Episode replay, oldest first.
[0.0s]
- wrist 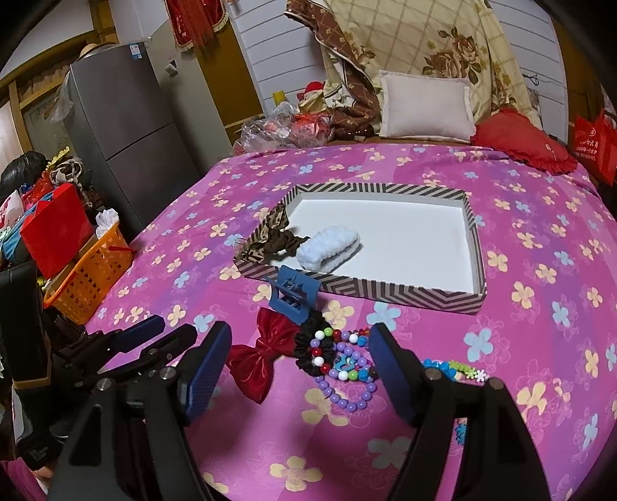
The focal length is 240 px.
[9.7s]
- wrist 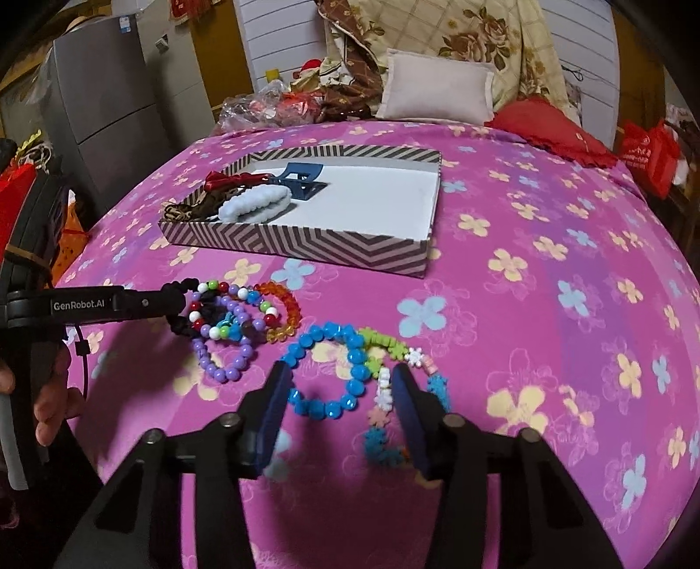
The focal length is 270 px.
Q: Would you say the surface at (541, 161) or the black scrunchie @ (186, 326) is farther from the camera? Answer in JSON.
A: {"answer": "surface at (541, 161)"}
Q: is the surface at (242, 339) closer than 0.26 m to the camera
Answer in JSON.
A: {"answer": true}
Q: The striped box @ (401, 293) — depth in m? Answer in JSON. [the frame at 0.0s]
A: {"answer_m": 0.232}
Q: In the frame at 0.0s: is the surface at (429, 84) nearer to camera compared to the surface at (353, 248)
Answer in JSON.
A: {"answer": false}
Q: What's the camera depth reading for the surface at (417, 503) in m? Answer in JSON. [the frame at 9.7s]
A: {"answer_m": 0.104}
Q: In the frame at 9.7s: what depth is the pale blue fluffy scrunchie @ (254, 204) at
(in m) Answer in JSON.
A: {"answer_m": 0.275}
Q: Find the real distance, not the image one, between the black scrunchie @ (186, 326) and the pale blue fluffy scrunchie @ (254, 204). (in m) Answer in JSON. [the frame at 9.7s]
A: {"answer_m": 0.157}
